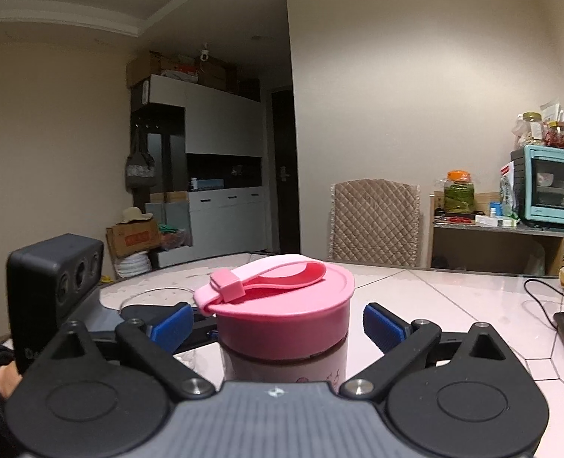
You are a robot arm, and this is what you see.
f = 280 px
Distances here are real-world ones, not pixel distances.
From point (x=207, y=99) to point (x=265, y=301) it is 9.1 feet.
Point (x=173, y=296) is at a depth of 1.0 feet.
The distance from the camera to point (x=265, y=301) comes out to 0.4 feet.
The camera is separated from the pink cap near (x=287, y=317) by 0.4 feet.
Depth-wise, of point (x=207, y=99) and the chair near (x=375, y=220), the nearer is the chair near (x=375, y=220).
